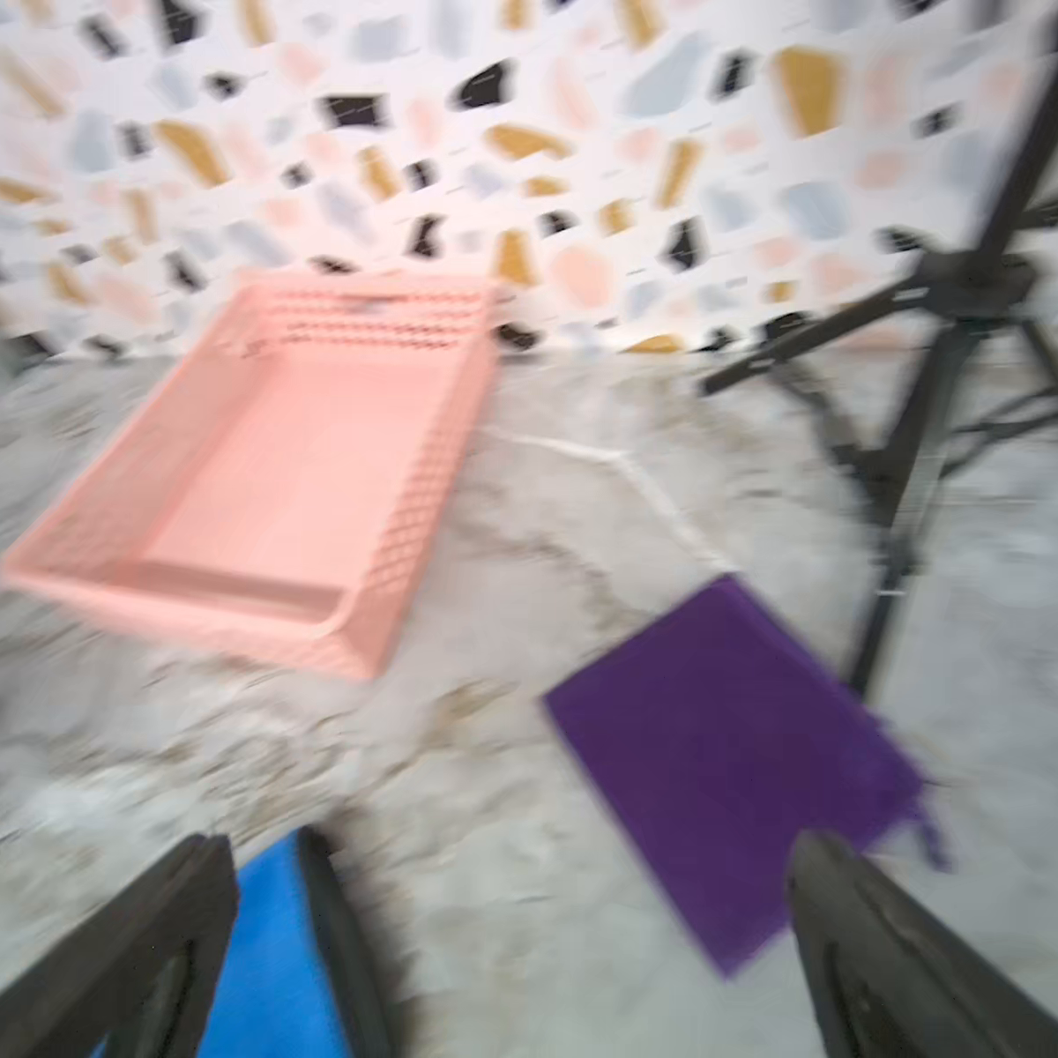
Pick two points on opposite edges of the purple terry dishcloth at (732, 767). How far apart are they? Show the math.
Real span: about 14.1 cm
Opposite edges: (632, 839), (844, 688)
Apparent span = sqrt((844 - 632)^2 + (839 - 688)^2) = 260 px
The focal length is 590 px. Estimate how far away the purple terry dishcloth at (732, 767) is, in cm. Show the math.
Depth = focal length * real span / apparent span = 590 * 14.1 / 260 = 32.0 cm
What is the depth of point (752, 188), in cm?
46.8
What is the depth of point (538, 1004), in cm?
28.1
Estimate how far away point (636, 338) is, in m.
0.580
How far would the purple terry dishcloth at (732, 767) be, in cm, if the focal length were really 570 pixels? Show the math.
Depth = focal length * real span / apparent span = 570 * 14.1 / 260 = 30.9 cm
